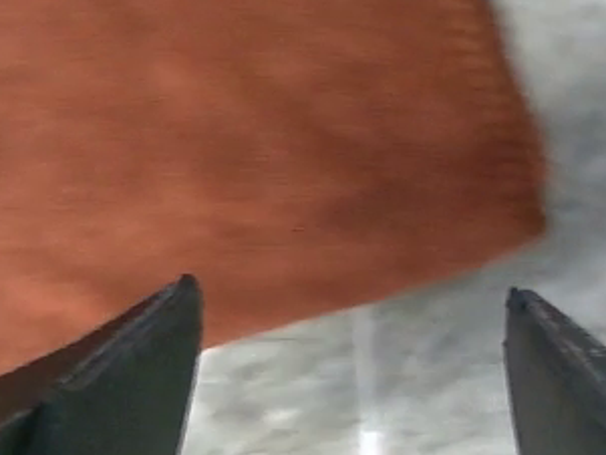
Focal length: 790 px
Of pixel [172, 337] and the brown towel at pixel [105, 63], which is a longer way from the camera?
The brown towel at pixel [105, 63].

Of pixel [252, 319] and pixel [532, 429], which is a longer way from the camera?
Pixel [252, 319].

Of pixel [298, 385] and pixel [220, 87], which is a longer way from the camera?
Pixel [298, 385].

Camera-to-pixel [502, 113] range?
18.5 centimetres.

